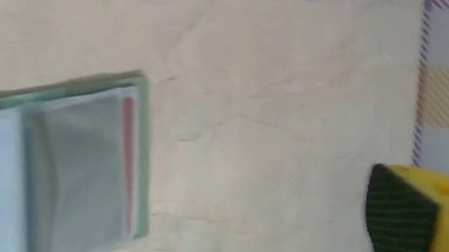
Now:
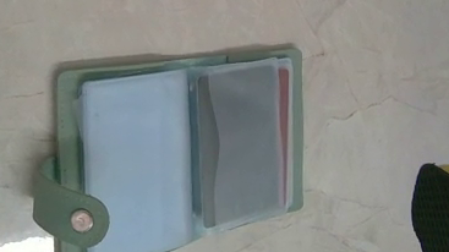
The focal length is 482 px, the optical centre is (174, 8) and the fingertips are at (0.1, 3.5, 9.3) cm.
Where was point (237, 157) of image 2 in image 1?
[79, 194]
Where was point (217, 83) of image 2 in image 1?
[55, 120]
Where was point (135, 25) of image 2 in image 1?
out of view
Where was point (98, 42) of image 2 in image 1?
out of view
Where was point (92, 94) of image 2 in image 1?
out of view
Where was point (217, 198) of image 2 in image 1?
[55, 240]
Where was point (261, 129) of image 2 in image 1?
[104, 161]
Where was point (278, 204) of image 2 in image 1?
[122, 235]
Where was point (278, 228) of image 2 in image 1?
out of view
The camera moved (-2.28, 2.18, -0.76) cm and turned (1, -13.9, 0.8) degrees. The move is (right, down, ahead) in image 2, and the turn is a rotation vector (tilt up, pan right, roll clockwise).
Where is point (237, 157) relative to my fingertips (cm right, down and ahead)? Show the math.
Same point in image 1: (79, 194)
Lens distortion: small
With the camera's turn undone = (79, 194) rotated by (-1, 13.9, -0.8) degrees = (200, 201)
Shift in y = 201 - 157 = 44 px
Pixels from centre = 201 - 8 = 193 px
Depth = (focal length × move down - pixels from centre × move ahead) / shift = (482 × 2.18 - 193 × (-0.76)) / 44 = (1050.76 - (-146.68)) / 44 = 1197.44 / 44 = 27.2 cm
Right of the camera = (x - centre x) × depth / focal length = (237 - 174) × 27.2 / 482 = 3.6 cm
Down from the camera = (y - centre y) × depth / focal length = (157 - 8) × 27.2 / 482 = 8.4 cm
Offset = (right, down, depth) - fingertips = (3.6, 8.4, 27.2) - (0.1, 3.5, 9.3) = (3.5, 4.9, 17.9) cm
Is that point where the fingertips would close? no
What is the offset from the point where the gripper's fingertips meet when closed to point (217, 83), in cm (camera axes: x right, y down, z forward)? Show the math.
Same point in image 1: (55, 120)
Lens distortion: small
With the camera's turn undone = (55, 120) rotated by (-1, 13.9, -0.8) degrees = (176, 126)
Shift in y = 126 - 83 = 43 px
Pixels from centre = 126 - 8 = 118 px
Depth = (focal length × move down - pixels from centre × move ahead) / shift = (482 × 2.18 - 118 × (-0.76)) / 43 = (1050.76 - (-89.68)) / 43 = 1140.44 / 43 = 26.5 cm
Right of the camera = (x - centre x) × depth / focal length = (217 - 174) × 26.5 / 482 = 2.4 cm
Down from the camera = (y - centre y) × depth / focal length = (83 - 8) × 26.5 / 482 = 4.1 cm
Offset = (right, down, depth) - fingertips = (2.4, 4.1, 26.5) - (0.1, 3.5, 9.3) = (2.3, 0.6, 17.2) cm
Is that point where the fingertips would close? no
